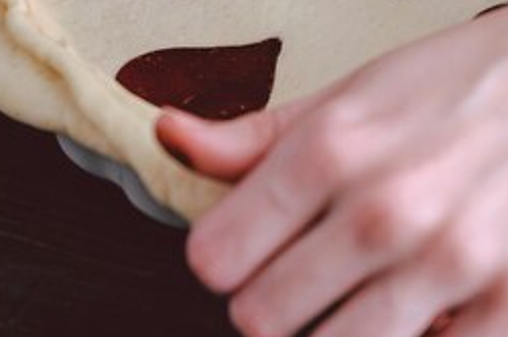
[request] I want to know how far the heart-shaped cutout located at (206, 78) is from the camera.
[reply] approx. 60.5 cm
